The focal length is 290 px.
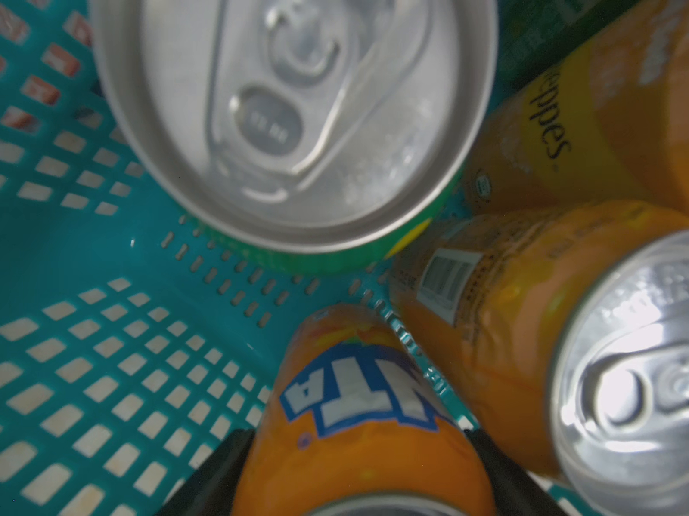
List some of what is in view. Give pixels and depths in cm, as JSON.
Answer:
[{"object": "orange can", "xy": [356, 392], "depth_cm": 7.0}]

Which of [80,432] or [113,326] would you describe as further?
[113,326]

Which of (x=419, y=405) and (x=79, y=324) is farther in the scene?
(x=79, y=324)

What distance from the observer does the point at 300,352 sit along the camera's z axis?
0.330ft

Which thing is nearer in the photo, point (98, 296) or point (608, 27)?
point (608, 27)

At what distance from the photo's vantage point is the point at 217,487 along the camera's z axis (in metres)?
0.07

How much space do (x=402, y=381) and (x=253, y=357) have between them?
0.10 metres

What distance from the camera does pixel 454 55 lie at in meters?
0.04

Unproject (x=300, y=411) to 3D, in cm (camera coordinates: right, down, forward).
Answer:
(-1.1, 3.6, 7.0)

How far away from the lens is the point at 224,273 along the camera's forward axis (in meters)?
0.15

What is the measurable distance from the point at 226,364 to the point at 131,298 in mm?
51

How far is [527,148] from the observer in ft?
0.34

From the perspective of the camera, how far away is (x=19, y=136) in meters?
0.09

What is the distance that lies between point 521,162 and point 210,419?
6.06 inches

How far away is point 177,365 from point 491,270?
128mm

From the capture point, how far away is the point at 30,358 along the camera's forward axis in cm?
9.2

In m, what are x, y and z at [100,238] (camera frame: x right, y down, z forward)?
(-0.104, -0.008, 0.126)

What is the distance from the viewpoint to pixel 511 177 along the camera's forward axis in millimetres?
114
